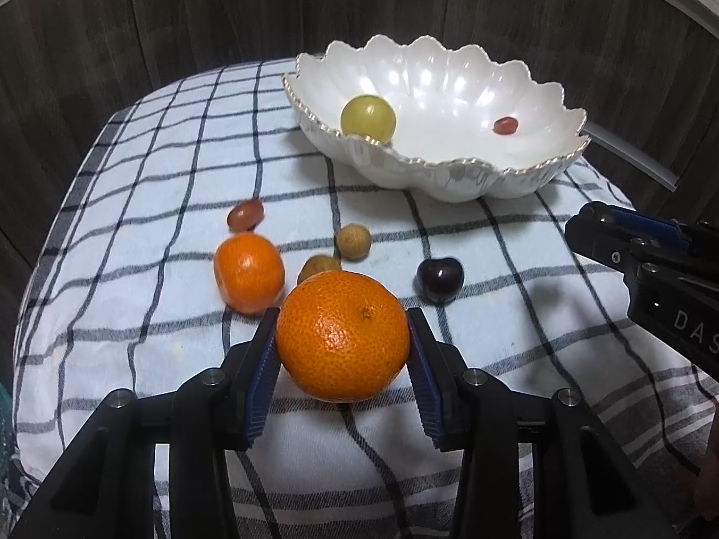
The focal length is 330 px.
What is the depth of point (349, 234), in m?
0.20
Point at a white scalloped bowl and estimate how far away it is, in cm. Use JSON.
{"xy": [448, 97], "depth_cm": 35.3}
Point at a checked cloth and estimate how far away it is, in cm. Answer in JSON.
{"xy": [120, 306], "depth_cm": 17.8}
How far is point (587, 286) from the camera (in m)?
0.19
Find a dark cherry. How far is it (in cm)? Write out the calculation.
Pixel: (440, 277)
Opposite edges: (417, 282), (464, 279)
Span in the image = √((464 - 417)² + (282 - 279)²) = 47 px
True span ≈ 2.7 cm
Depth = focal length × true span / span in the image = 330 × 2.7 / 47 = 19.0 cm
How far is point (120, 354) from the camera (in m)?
0.15
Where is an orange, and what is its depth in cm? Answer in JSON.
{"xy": [342, 332], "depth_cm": 9.1}
